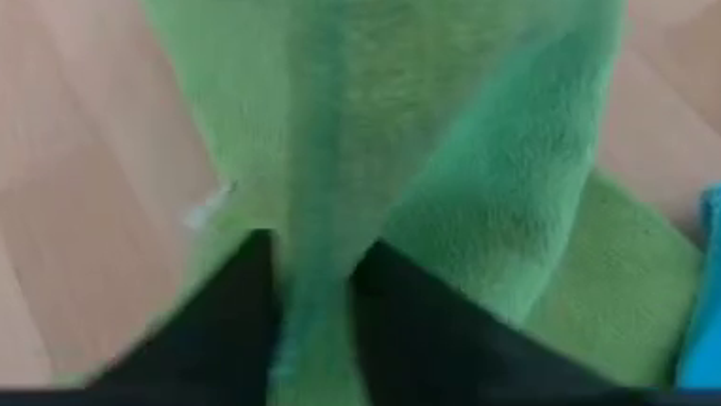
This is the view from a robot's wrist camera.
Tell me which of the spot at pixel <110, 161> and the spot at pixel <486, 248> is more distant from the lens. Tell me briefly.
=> The spot at pixel <110, 161> is more distant.
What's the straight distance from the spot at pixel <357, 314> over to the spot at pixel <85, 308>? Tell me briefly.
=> Straight line: 5 inches.
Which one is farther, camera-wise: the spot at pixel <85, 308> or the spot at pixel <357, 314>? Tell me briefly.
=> The spot at pixel <85, 308> is further.
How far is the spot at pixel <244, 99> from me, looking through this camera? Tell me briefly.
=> Close to 8 inches.
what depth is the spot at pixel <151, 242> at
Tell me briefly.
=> The camera is 8 inches from the spot at pixel <151, 242>.
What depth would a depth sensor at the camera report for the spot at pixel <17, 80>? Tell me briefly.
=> It's roughly 9 inches from the lens.
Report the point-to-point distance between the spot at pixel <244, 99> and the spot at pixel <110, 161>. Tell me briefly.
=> Somewhere around 2 inches.
